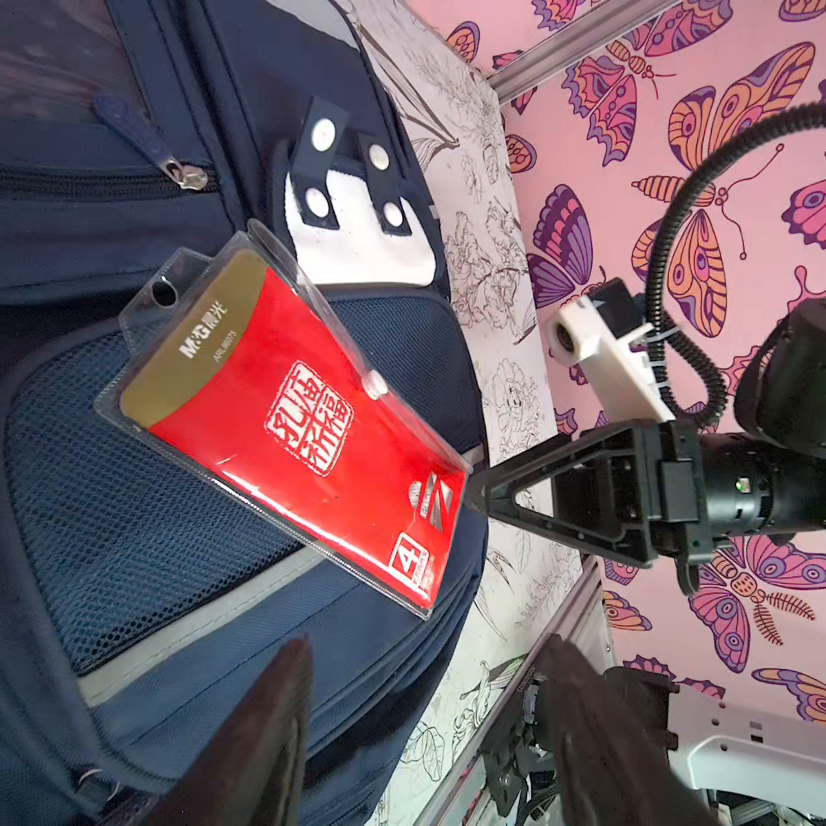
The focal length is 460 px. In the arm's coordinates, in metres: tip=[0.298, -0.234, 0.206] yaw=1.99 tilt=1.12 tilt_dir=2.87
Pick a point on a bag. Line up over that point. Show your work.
Bag: pixel (49, 606)
Going straight down, the gripper lands at: (178, 630)
Offset right in the image ≈ -0.035 m
Offset up in the image ≈ 0.009 m
Image right, in the arm's axes = (cos(yaw), sin(yaw)) = (cos(1.99), sin(1.99)) = (-0.407, 0.913)
Image up, in the arm's axes = (-sin(yaw), cos(yaw)) = (-0.913, -0.407)
Move = offset right * image right + offset up * image up = -0.035 * (-0.407, 0.913) + 0.009 * (-0.913, -0.407) = (0.006, -0.036) m
New position = tip + move = (0.298, -0.234) + (0.006, -0.036) = (0.304, -0.270) m
Distance to move = sqrt(0.006^2 + (-0.036)^2) = 0.036 m
Lined up already (within 0.02 m)? 0.036 >= 0.02, so no
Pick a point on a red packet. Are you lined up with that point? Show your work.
Red packet: pixel (250, 388)
Going straight down, the gripper lands at: (178, 630)
Offset right in the image ≈ -0.013 m (measured in the arm's xy plane; from this camera angle, the point appears right of the landing spot)
Offset up in the image ≈ 0.065 m
Image right, in the arm's axes = (cos(yaw), sin(yaw)) = (cos(1.99), sin(1.99)) = (-0.407, 0.913)
Image up, in the arm's axes = (-sin(yaw), cos(yaw)) = (-0.913, -0.407)
Move = offset right * image right + offset up * image up = -0.013 * (-0.407, 0.913) + 0.065 * (-0.913, -0.407) = (-0.054, -0.038) m
New position = tip + move = (0.298, -0.234) + (-0.054, -0.038) = (0.244, -0.272) m
Distance to move = sqrt((-0.054)^2 + (-0.038)^2) = 0.066 m
Lined up (within 0.02 m)? 0.066 >= 0.02, so no
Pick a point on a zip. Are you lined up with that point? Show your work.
Zip: pixel (122, 187)
Going straight down, the gripper lands at: (178, 630)
Offset right in the image ≈ -0.035 m
Offset up in the image ≈ 0.149 m
Image right, in the arm's axes = (cos(yaw), sin(yaw)) = (cos(1.99), sin(1.99)) = (-0.407, 0.913)
Image up, in the arm's axes = (-sin(yaw), cos(yaw)) = (-0.913, -0.407)
Move = offset right * image right + offset up * image up = -0.035 * (-0.407, 0.913) + 0.149 * (-0.913, -0.407) = (-0.122, -0.093) m
New position = tip + move = (0.298, -0.234) + (-0.122, -0.093) = (0.176, -0.327) m
Distance to move = sqrt((-0.122)^2 + (-0.093)^2) = 0.153 m
Lined up (within 0.02 m)? 0.153 >= 0.02, so no
